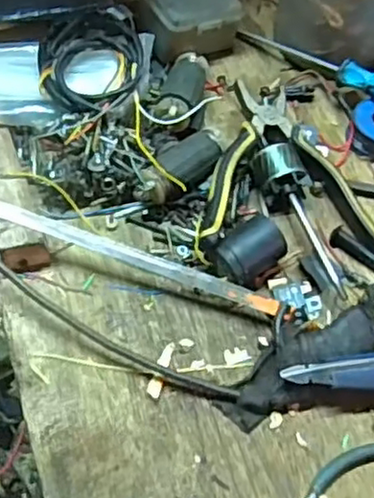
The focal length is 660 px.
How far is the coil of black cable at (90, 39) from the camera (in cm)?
60.4
